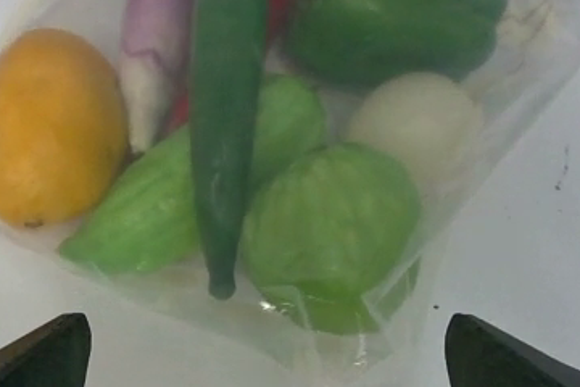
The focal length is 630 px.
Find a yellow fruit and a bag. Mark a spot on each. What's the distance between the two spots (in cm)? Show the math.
Yellow fruit: pixel (45, 136), depth ≈ 25.1 cm
Bag: pixel (368, 39), depth ≈ 26.1 cm
Difference across the image ≈ 13.6 cm
Depth difference = 26.1 - 25.1 = 1.0 cm
Total distance = sqrt(difference across the image^2 + depth difference^2) = sqrt(13.6^2 + 1.0^2) = 13.6 cm
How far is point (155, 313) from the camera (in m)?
0.290
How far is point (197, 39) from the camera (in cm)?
25.5
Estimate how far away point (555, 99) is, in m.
0.309
